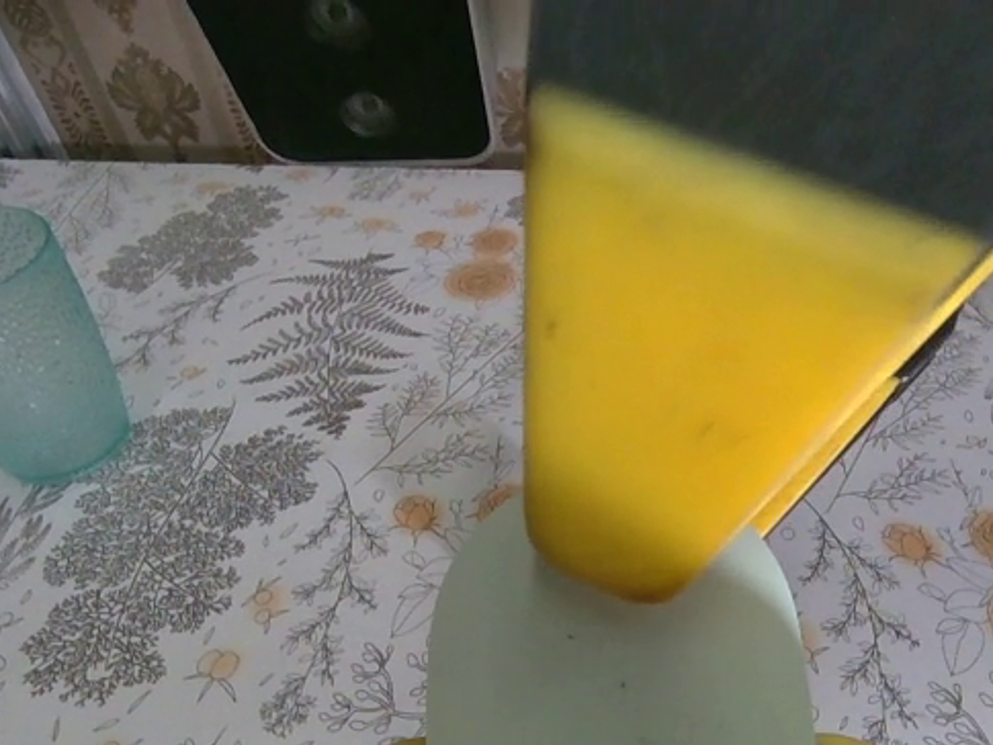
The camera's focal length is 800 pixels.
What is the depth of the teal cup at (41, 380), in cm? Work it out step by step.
Actual span ≈ 11.0 cm
Edge pixels: (41, 220), (41, 481)
Span in the image = 481 − 220 = 261 px
Distance from the camera = focal length × actual span ÷ span in the image = 800 × 11.0 ÷ 261 = 33.7 cm
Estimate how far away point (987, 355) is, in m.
0.403
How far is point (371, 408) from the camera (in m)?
0.381
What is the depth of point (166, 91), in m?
0.582
